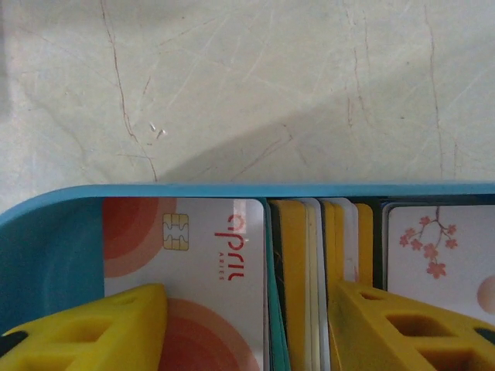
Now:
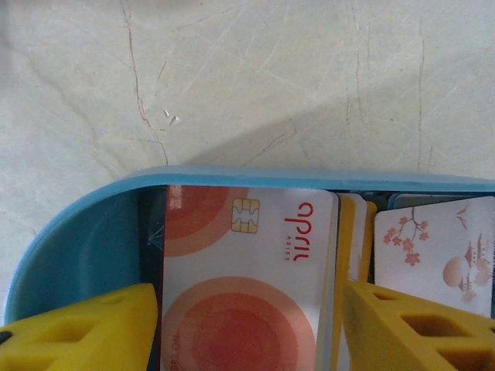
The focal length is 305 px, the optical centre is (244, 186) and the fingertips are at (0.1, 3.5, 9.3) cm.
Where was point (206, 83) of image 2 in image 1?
[192, 94]
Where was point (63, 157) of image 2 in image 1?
[54, 176]
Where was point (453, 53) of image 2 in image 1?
[470, 39]
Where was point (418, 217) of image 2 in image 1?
[444, 219]
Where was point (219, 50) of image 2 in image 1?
[203, 61]
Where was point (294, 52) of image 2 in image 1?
[283, 55]
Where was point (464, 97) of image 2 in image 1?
[490, 86]
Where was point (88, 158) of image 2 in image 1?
[78, 176]
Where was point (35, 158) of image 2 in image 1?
[29, 179]
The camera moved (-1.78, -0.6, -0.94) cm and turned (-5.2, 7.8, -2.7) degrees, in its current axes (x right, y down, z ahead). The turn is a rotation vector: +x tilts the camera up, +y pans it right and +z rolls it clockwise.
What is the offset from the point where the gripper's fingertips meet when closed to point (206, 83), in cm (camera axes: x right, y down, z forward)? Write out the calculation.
Match in image 1: (192, 94)
Lens distortion: small
Corrected for the turn = (192, 94) rotated by (5.2, -7.8, 2.7) degrees = (151, 56)
Shift in x = 151 - 206 = -55 px
Pixels from centre = 151 - 244 = -93 px
Depth = (focal length × move right - pixels from centre × move ahead) / shift = (305 × (-1.78) - (-93) × (-0.94)) / (-55) = (-542.9 - 87.42) / (-55) = -630.32 / (-55) = 11.5 cm
Right of the camera = (x - centre x) × depth / focal length = (206 - 244) × 11.5 / 305 = -1.4 cm
Down from the camera = (y - centre y) × depth / focal length = (83 - 186) × 11.5 / 305 = -3.9 cm
Offset = (right, down, depth) - fingertips = (-1.4, -3.9, 11.5) - (0.1, 3.5, 9.3) = (-1.5, -7.4, 2.2) cm
Between the fingers? no
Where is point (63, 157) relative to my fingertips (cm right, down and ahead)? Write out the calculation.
Match in image 1: (54, 176)
Lens distortion: small
Corrected for the turn = (54, 176) rotated by (5.2, -7.8, 2.7) degrees = (-10, 135)
Shift in x = -10 - 63 = -73 px
Pixels from centre = -10 - 244 = -254 px
Depth = (focal length × move right - pixels from centre × move ahead) / shift = (305 × (-1.78) - (-254) × (-0.94)) / (-73) = (-542.9 - 238.76) / (-73) = -781.66 / (-73) = 10.7 cm
Right of the camera = (x - centre x) × depth / focal length = (63 - 244) × 10.7 / 305 = -6.3 cm
Down from the camera = (y - centre y) × depth / focal length = (157 - 186) × 10.7 / 305 = -1.0 cm
Offset = (right, down, depth) - fingertips = (-6.3, -1.0, 10.7) - (0.1, 3.5, 9.3) = (-6.4, -4.5, 1.4) cm
Between the fingers? no
